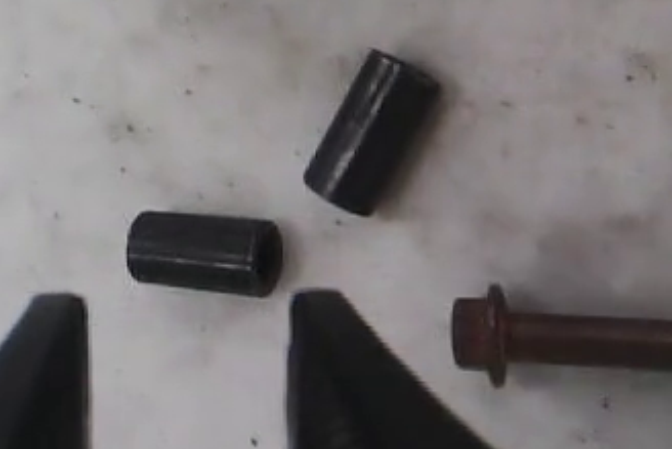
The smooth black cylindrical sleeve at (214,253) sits 23 cm from the camera.
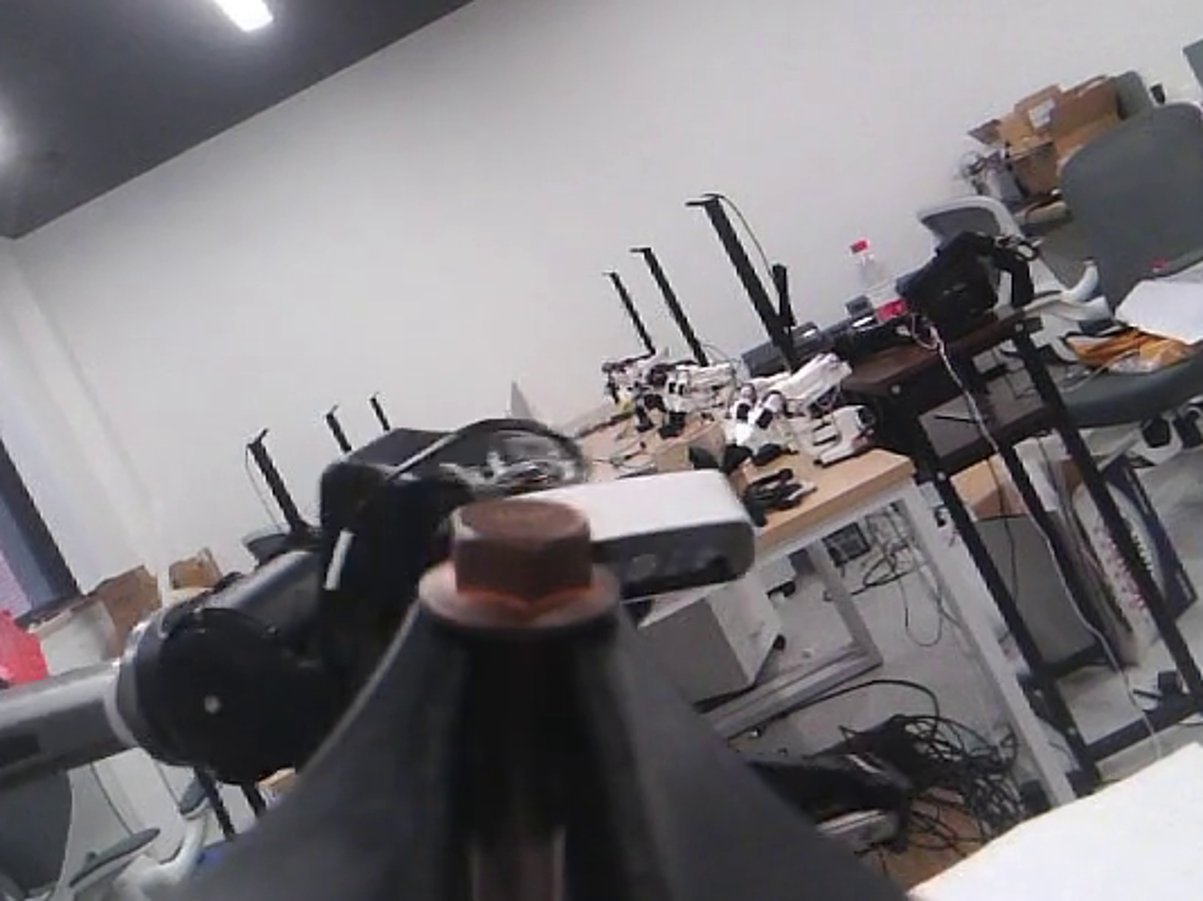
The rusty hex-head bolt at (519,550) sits 11 cm from the camera.
